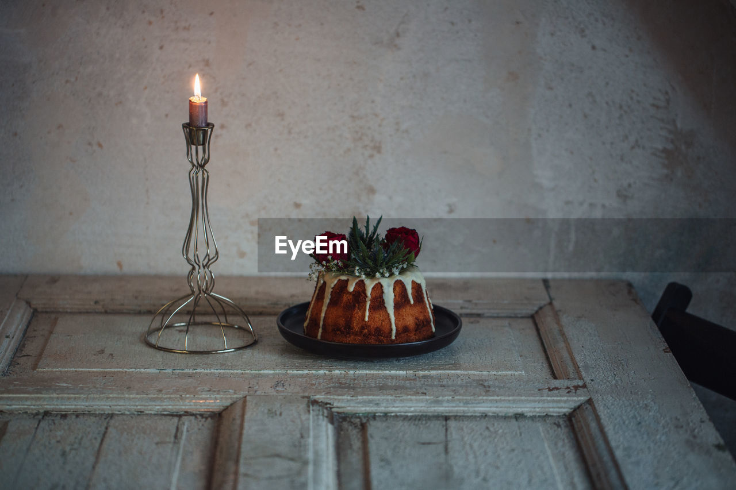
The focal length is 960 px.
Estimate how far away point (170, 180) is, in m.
1.54
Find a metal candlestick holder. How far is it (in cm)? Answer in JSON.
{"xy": [199, 275], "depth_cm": 139.9}
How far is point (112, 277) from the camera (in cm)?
156.1
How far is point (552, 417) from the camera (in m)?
1.19
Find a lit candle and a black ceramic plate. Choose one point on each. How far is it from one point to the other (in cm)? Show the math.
Lit candle: pixel (197, 107), depth ≈ 122.9 cm
Black ceramic plate: pixel (367, 351), depth ≈ 125.8 cm
Gap across the image ≈ 38.4 cm
Depth gap = 125.8 - 122.9 = 2.9 cm
Total distance = sqrt(gap across the image^2 + depth gap^2) = sqrt(38.4^2 + 2.9^2) = 38.5 cm
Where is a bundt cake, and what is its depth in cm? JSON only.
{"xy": [370, 308], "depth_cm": 126.8}
